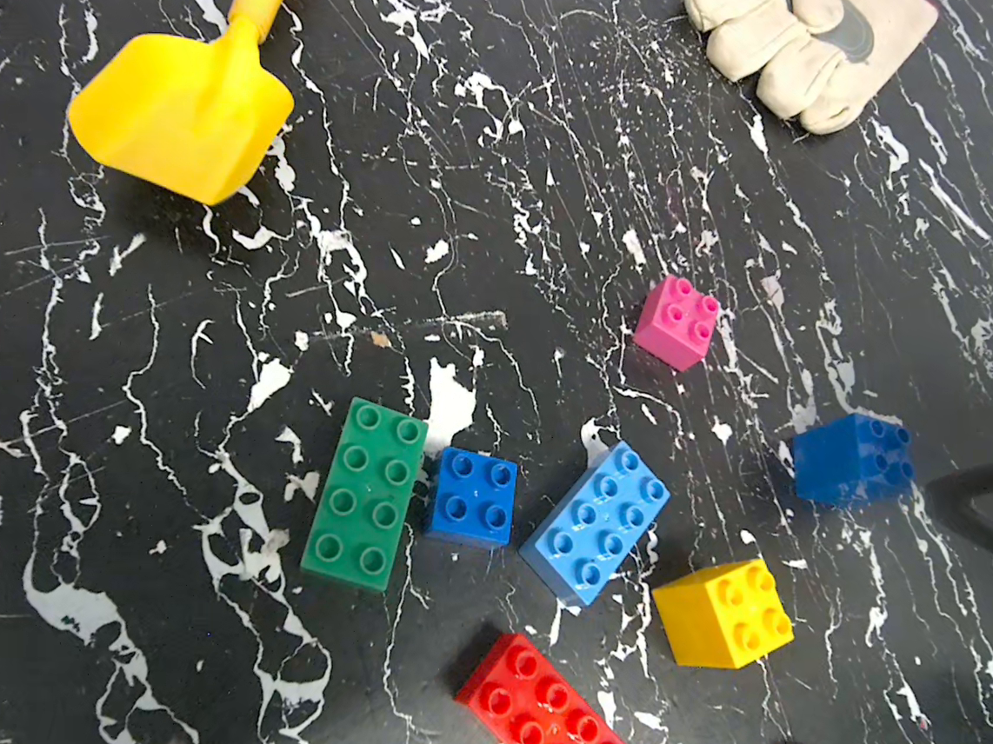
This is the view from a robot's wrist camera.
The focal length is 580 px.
Measured across, the yellow brick at 725,610 comes to 48mm.
To grasp the pink brick at 676,320, the gripper must open about 36mm.
A grasp on the green brick at 367,495 requires a jaw opening of about 32mm.
The true width of the dark blue brick at 471,495 is 33mm.
The yellow brick at 725,610 sits 228mm from the camera.
Of the light blue brick at 595,521 and the pink brick at 676,320, the camera is farther from the pink brick.
